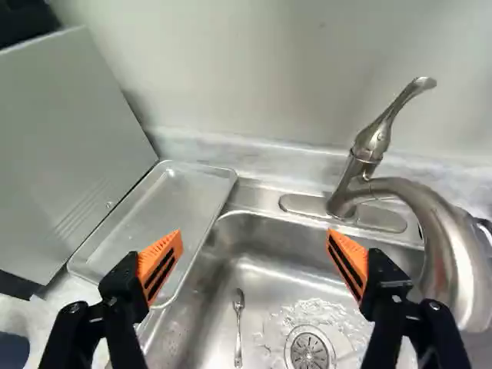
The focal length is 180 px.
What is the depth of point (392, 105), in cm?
21.9
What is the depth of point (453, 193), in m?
0.350
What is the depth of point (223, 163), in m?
0.468
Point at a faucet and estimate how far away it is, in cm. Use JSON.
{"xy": [455, 276], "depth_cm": 13.1}
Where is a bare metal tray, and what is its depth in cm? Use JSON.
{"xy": [180, 195], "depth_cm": 42.5}
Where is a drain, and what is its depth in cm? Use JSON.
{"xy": [308, 350], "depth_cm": 39.8}
